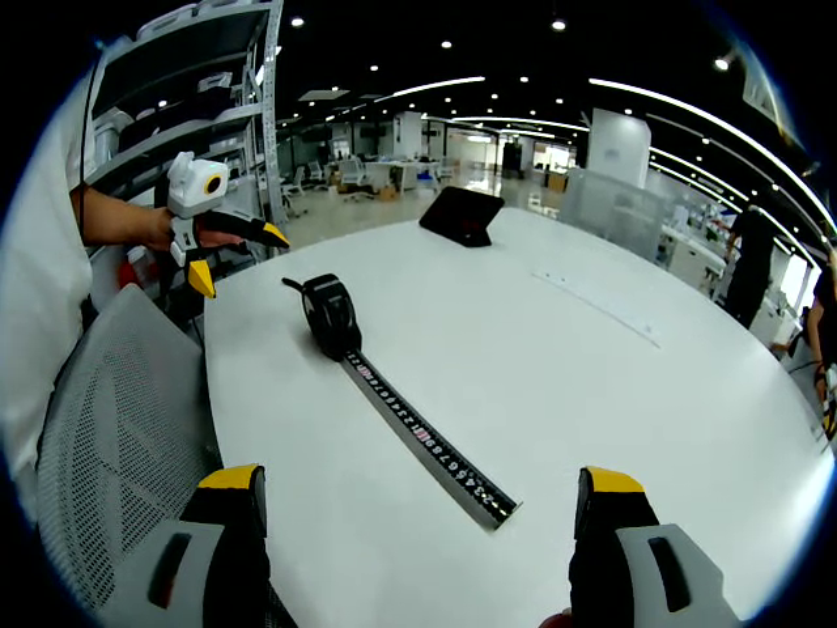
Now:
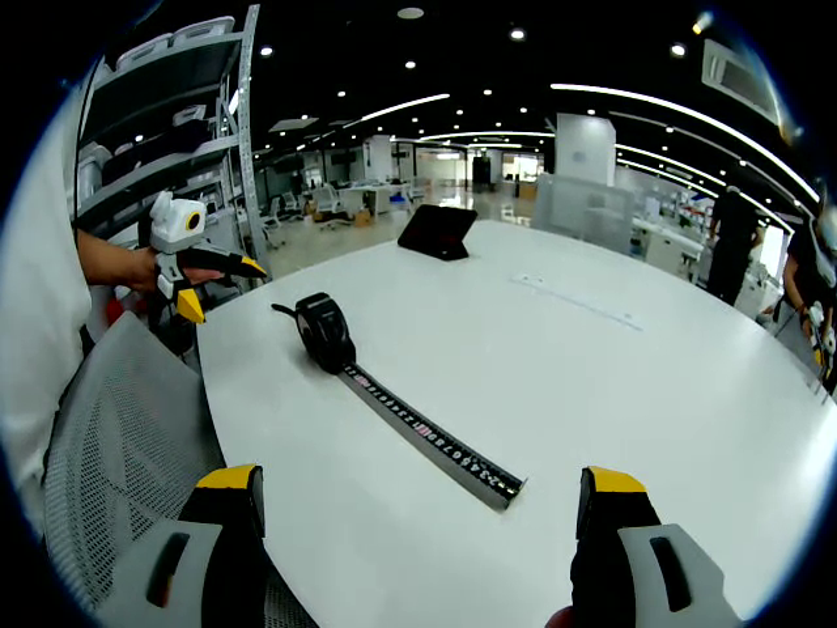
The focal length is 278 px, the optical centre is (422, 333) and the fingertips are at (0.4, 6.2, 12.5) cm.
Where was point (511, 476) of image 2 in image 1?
[505, 496]
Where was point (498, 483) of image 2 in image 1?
[492, 502]
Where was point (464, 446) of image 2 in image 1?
[462, 458]
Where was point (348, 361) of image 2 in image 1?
[353, 349]
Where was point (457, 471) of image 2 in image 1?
[451, 484]
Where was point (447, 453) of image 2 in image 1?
[444, 463]
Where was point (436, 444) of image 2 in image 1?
[433, 451]
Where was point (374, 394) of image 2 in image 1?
[376, 388]
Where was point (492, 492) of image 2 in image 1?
[484, 511]
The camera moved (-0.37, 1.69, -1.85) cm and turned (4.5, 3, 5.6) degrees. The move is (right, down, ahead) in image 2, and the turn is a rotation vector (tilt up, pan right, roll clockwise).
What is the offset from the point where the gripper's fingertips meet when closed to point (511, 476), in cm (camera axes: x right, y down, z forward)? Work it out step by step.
In image 1: (505, 496)
Lens distortion: too large to triangulate
Depth ~ 19.2 cm
Right of the camera ~ 7.0 cm
Down from the camera ~ 11.4 cm
From the fingertips = (right, down, depth) - fingertips = (7.0, 11.4, 19.2) - (0.4, 6.2, 12.5) = (6.6, 5.2, 6.7) cm
Between the fingers? no
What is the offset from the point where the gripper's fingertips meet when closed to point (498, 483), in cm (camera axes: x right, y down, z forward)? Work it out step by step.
In image 1: (492, 502)
Lens distortion: too large to triangulate
Depth ~ 18.9 cm
Right of the camera ~ 6.0 cm
Down from the camera ~ 11.8 cm
From the fingertips = (right, down, depth) - fingertips = (6.0, 11.8, 18.9) - (0.4, 6.2, 12.5) = (5.6, 5.6, 6.4) cm
Between the fingers? no
